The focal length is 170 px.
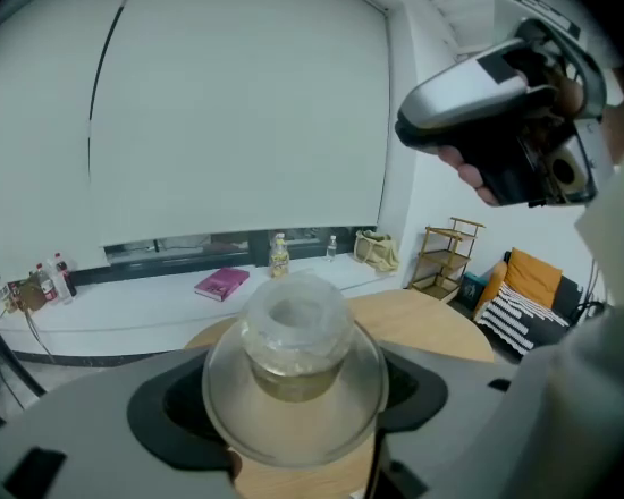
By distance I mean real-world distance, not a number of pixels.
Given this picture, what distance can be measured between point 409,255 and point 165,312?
165.7 cm

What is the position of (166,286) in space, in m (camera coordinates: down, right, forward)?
(0.178, -0.726, 0.670)

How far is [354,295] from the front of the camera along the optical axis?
111.7 cm

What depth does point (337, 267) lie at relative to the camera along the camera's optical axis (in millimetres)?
1126

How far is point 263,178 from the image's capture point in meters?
0.80

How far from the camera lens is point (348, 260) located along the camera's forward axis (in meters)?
1.25

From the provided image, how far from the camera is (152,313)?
20.31 inches

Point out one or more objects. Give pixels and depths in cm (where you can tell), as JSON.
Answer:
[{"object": "ledge", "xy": [135, 309], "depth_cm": 50.3}, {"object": "small clear container", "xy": [296, 353]}]

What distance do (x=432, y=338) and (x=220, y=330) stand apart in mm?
678

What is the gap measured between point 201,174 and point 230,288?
1.772ft

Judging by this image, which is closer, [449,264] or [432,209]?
[449,264]

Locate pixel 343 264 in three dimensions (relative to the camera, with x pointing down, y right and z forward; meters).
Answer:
(0.104, 0.214, 1.169)

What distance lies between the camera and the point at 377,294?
70.7 centimetres

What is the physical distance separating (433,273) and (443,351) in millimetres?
1562

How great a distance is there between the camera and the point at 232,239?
1.05m

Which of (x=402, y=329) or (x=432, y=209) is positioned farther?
(x=432, y=209)

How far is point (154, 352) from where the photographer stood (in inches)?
22.03
